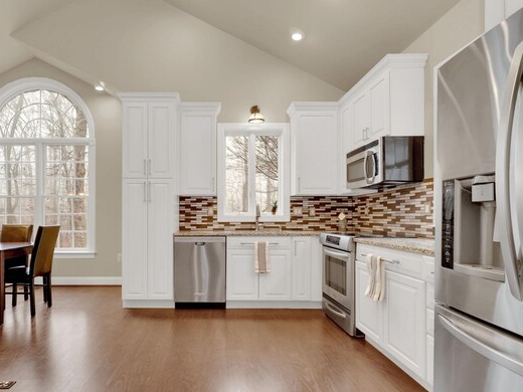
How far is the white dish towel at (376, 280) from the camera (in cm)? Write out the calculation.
Edge pixels: (376, 255), (374, 301)
Actual span ≈ 34.8 cm
Span in the image = √((376 - 374)² + (301 - 255)²) = 46 px
Focal length ≈ 370 px
Depth = focal length × actual span / span in the image = 370 × 34.8 / 46 = 279.9 cm
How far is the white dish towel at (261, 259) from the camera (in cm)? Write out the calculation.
Edge pixels: (261, 241), (262, 273)
Actual span ≈ 37.2 cm
Span in the image = √((262 - 261)² + (273 - 241)²) = 32 px
Depth = focal length × actual span / span in the image = 370 × 37.2 / 32 = 430.1 cm
